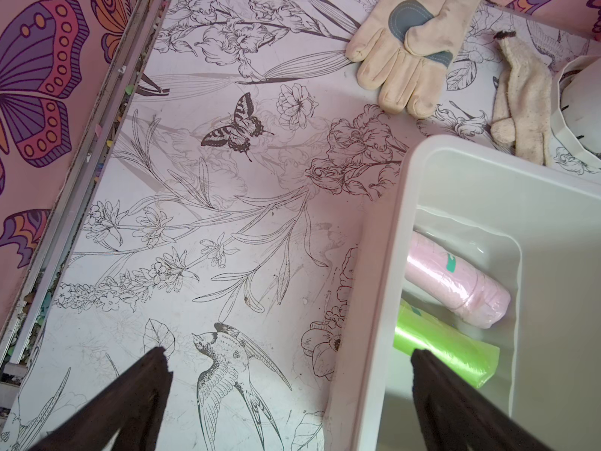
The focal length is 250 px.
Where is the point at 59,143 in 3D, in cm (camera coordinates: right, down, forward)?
(-30.2, -9.7, 30.4)

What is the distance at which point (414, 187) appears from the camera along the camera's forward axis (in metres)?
0.18

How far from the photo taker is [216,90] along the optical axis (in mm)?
322

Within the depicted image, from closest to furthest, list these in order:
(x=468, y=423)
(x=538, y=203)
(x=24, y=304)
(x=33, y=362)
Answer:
1. (x=468, y=423)
2. (x=538, y=203)
3. (x=33, y=362)
4. (x=24, y=304)

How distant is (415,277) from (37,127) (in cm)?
45.0

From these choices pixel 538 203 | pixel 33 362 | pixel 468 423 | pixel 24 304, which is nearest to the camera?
pixel 468 423

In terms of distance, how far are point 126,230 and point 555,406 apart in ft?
1.48

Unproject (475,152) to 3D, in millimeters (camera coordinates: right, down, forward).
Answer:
(130, -51, 192)

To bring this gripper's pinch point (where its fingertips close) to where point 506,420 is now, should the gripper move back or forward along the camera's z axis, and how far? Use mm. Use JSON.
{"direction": "back", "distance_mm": 29}

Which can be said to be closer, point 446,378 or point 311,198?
point 446,378

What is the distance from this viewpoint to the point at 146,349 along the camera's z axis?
0.27m

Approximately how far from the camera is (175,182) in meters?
0.30

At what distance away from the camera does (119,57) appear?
34.3 cm

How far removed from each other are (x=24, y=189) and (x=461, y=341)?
0.50 m

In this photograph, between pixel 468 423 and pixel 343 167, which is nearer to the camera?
pixel 468 423

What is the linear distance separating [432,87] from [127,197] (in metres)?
0.41

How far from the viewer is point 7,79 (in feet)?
0.76

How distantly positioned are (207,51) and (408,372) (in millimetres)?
451

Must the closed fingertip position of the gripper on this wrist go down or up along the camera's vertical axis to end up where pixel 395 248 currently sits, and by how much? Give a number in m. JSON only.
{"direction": "up", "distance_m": 0.034}

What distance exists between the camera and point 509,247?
293 millimetres

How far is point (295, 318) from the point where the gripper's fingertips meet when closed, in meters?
0.20

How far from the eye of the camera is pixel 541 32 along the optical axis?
397 mm

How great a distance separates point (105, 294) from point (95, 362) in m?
0.07

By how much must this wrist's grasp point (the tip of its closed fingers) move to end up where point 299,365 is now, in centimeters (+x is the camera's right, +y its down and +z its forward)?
(0.1, 9.8, 19.0)

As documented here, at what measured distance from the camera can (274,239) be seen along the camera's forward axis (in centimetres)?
30.3

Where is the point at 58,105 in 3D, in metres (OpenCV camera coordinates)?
(-0.289, -0.134, 0.288)

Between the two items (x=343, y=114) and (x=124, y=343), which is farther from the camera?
(x=343, y=114)
